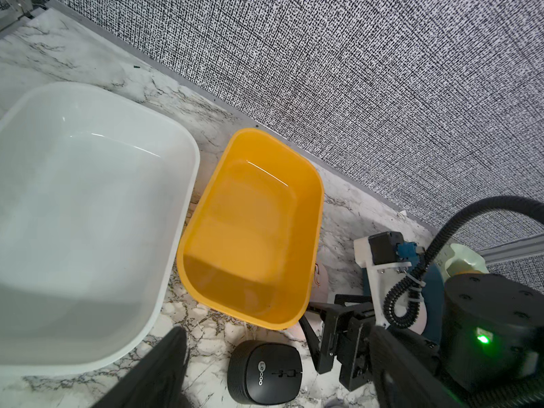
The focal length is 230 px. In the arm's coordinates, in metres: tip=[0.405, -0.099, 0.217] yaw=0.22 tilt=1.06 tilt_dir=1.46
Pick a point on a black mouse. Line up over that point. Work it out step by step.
Black mouse: pixel (265, 371)
Going straight down, the gripper lands at: (181, 338)
Offset right in the picture ≈ 0.089 m
Offset up in the picture ≈ -0.030 m
Picture right, in the arm's axes = (cos(yaw), sin(yaw)) = (cos(0.22), sin(0.22)) = (0.976, 0.218)
Picture up, in the arm's axes = (-sin(yaw), cos(yaw)) = (-0.218, 0.976)
Move = offset right × picture right + offset up × picture up = 0.089 × (0.976, 0.218) + (-0.030) × (-0.218, 0.976) = (0.093, -0.010) m
Target = tip + move = (0.405, -0.099) + (0.093, -0.010) = (0.498, -0.109) m
Length of the move = √(0.093² + (-0.010)²) = 0.094 m
Lined up already (within 0.02 m)? 0.094 ≥ 0.02, so no
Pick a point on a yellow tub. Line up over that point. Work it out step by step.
Yellow tub: pixel (247, 248)
Going straight down, the gripper lands at: (181, 338)
Offset right in the picture ≈ 0.071 m
Offset up in the picture ≈ 0.106 m
Picture right, in the arm's axes = (cos(yaw), sin(yaw)) = (cos(0.22), sin(0.22)) = (0.976, 0.218)
Picture up, in the arm's axes = (-sin(yaw), cos(yaw)) = (-0.218, 0.976)
Move = offset right × picture right + offset up × picture up = 0.071 × (0.976, 0.218) + 0.106 × (-0.218, 0.976) = (0.046, 0.119) m
Target = tip + move = (0.405, -0.099) + (0.046, 0.119) = (0.451, 0.020) m
Length of the move = √(0.046² + 0.119²) = 0.128 m
Lined up already (within 0.02 m)? 0.128 ≥ 0.02, so no
